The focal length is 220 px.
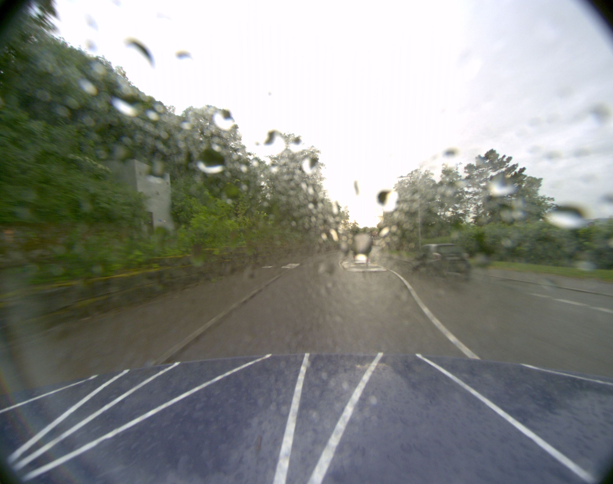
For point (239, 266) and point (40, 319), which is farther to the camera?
point (239, 266)

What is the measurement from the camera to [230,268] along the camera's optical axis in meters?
11.6

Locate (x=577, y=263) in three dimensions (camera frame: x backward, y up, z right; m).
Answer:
(-11.63, -1.16, 14.68)

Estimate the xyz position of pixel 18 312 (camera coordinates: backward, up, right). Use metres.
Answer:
(-3.37, -1.10, -4.47)

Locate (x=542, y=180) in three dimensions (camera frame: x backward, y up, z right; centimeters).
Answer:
(-3792, 1080, 4139)

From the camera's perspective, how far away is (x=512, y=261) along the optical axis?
16.2 meters

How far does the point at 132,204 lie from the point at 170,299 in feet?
29.6

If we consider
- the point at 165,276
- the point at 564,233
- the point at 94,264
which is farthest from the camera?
the point at 564,233

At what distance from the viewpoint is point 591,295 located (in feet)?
19.8

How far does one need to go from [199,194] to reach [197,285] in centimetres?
1984

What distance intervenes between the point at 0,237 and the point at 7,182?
358cm

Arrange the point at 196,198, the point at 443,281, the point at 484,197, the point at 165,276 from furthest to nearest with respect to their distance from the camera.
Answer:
the point at 484,197, the point at 196,198, the point at 443,281, the point at 165,276

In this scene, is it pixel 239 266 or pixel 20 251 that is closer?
pixel 20 251

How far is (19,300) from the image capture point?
3.91 meters

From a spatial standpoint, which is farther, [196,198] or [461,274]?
[196,198]

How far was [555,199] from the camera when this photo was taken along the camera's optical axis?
4472 cm

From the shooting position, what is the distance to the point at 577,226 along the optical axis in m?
12.0

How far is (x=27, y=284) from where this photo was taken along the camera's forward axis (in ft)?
15.6

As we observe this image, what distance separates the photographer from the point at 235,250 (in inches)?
504

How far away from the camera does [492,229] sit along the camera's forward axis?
18.0 meters

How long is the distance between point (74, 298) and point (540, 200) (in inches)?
2574

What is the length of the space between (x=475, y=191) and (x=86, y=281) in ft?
172

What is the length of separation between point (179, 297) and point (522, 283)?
1210 centimetres
